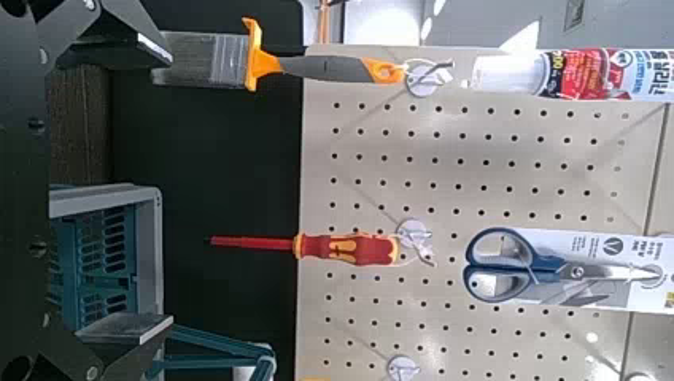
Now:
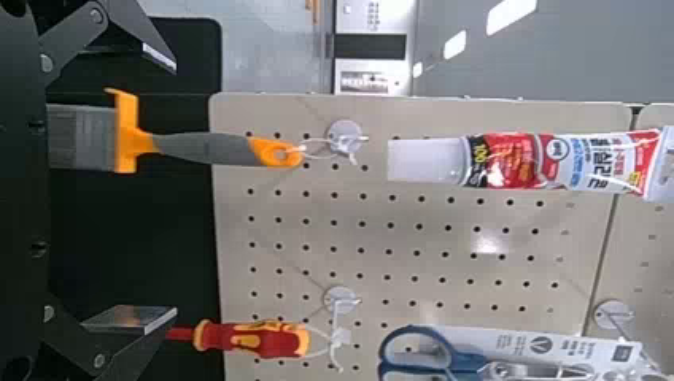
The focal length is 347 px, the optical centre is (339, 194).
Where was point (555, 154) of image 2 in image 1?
[621, 62]
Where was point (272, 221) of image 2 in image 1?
[354, 158]
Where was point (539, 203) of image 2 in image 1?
[593, 141]
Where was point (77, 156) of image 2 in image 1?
[212, 73]
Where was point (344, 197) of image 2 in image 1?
[419, 136]
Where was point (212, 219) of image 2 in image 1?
[295, 160]
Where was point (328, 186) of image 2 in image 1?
[406, 125]
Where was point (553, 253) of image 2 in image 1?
[608, 188]
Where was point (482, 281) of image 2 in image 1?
[543, 215]
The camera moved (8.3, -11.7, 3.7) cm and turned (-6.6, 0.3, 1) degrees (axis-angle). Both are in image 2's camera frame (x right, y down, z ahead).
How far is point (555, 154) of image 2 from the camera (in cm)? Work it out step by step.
Same point in image 1: (621, 62)
Lens distortion: small
Without the rotation = (621, 62) rotated by (6.6, -0.3, -1) degrees = (630, 9)
Shift in y = 9 − 154 = -145 px
Pixels from centre = 9 − 194 = -185 px
Depth = (focal length × move down − pixels from centre × move ahead) ÷ shift = (347 × (-11.7) − (-185) × 3.7) ÷ (-145) = (-4059.9 − (-684.5)) ÷ (-145) = -3375.4 ÷ (-145) = 23.3 cm
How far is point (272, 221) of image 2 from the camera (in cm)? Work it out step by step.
Same point in image 1: (354, 158)
Lens distortion: small
Without the rotation = (354, 158) rotated by (6.6, -0.3, -1) degrees = (351, 117)
Shift in y = 117 − 221 = -104 px
Pixels from centre = 117 − 194 = -77 px
Depth = (focal length × move down − pixels from centre × move ahead) ÷ shift = (347 × (-11.7) − (-77) × 3.7) ÷ (-104) = (-4059.9 − (-284.9)) ÷ (-104) = -3775 ÷ (-104) = 36.3 cm
